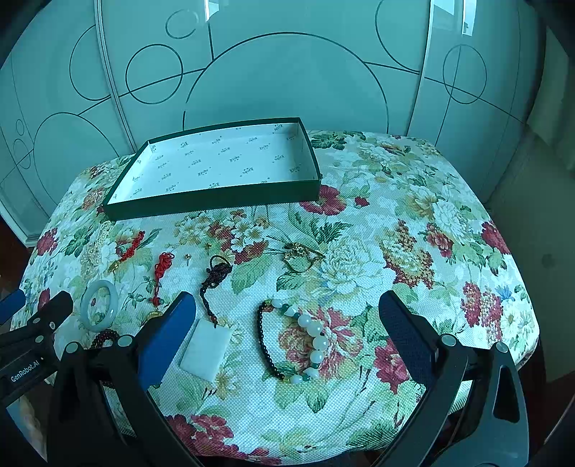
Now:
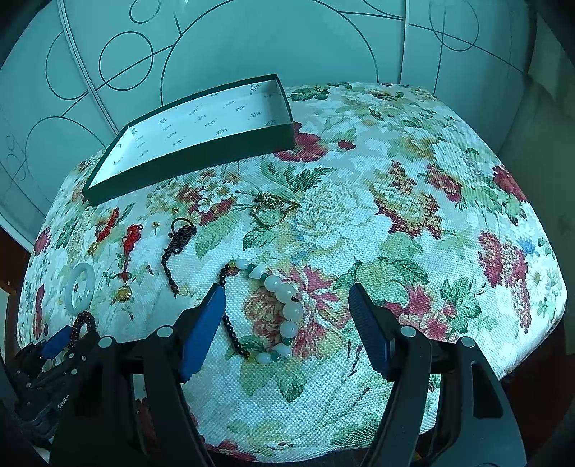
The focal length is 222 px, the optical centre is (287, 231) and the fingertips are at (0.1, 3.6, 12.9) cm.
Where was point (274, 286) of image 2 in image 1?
[306, 323]
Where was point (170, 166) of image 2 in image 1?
[202, 201]
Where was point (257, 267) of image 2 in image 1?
[291, 306]
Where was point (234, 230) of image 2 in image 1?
[267, 272]
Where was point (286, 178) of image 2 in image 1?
[311, 229]
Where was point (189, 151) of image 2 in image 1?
[224, 190]
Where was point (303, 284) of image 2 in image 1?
[327, 322]
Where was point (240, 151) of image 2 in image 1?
[270, 197]
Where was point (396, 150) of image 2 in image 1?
[402, 209]
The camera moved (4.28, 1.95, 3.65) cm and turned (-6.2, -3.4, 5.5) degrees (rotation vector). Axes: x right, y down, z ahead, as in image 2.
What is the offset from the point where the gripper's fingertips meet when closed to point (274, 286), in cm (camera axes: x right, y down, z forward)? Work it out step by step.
Same point in image 1: (306, 323)
Lens distortion: small
With the camera's turn undone = (306, 323) rotated by (6.2, 3.4, -5.5) degrees = (326, 294)
Shift in x = 326 - 274 = 52 px
Pixels from centre = 326 - 287 = 39 px
Depth = (focal length * move right - pixels from centre * move ahead) / shift = (222 * 4.28 - 39 * 3.65) / 52 = (950.16 - 142.35) / 52 = 807.81 / 52 = 15.5 cm
Right of the camera = (x - centre x) * depth / focal length = (274 - 287) * 15.5 / 222 = -0.9 cm
Down from the camera = (y - centre y) * depth / focal length = (286 - 231) * 15.5 / 222 = 3.8 cm
Offset = (right, down, depth) - fingertips = (-0.9, 3.8, 15.5) - (0.1, 3.6, 12.9) = (-1.0, 0.2, 2.6) cm
If I closed now, would that point be between the fingertips? no
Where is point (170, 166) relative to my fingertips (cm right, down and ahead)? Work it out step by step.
Same point in image 1: (202, 201)
Lens distortion: too large to triangulate
Depth by eye: about 23.3 cm
Right of the camera: about -14.1 cm
Down from the camera: about -7.9 cm
Offset = (right, down, depth) - fingertips = (-14.1, -7.9, 23.3) - (0.1, 3.6, 12.9) = (-14.2, -11.5, 10.4) cm
If I closed now, would that point be between the fingertips? no
